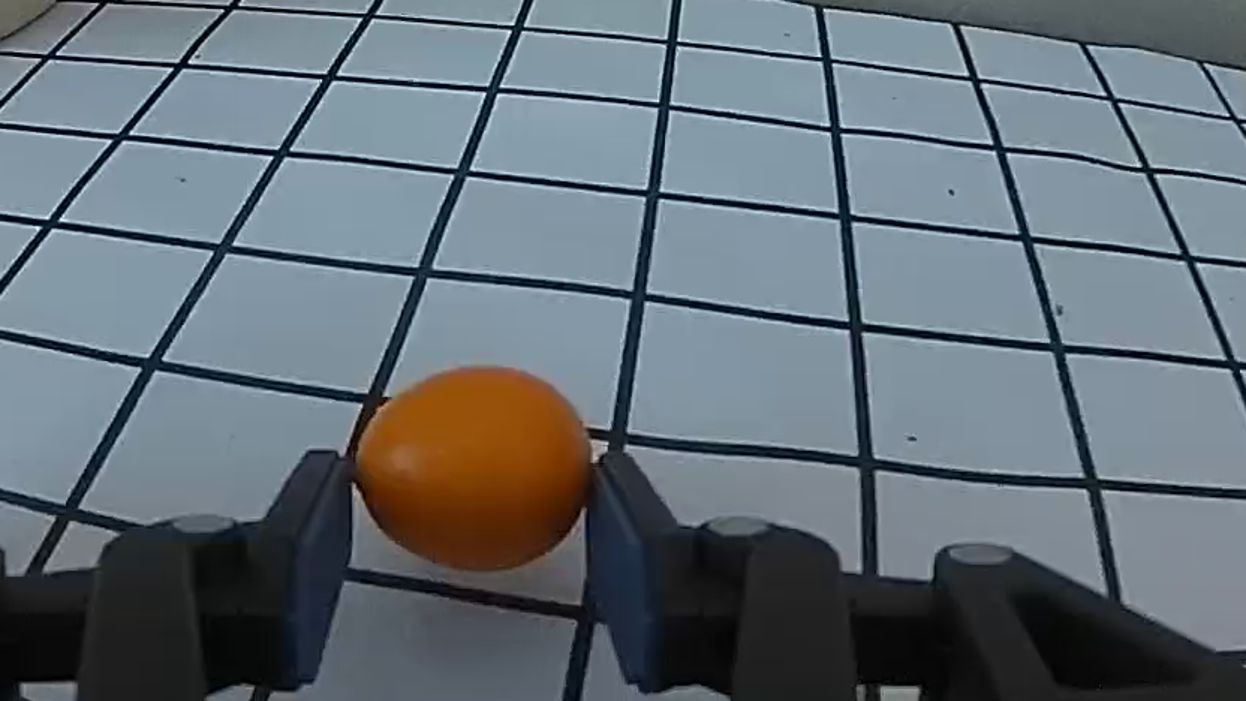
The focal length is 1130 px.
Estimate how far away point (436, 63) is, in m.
0.31
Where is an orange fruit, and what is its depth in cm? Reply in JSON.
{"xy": [476, 459], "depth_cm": 13.1}
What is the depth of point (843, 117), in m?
0.28
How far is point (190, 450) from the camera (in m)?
0.20
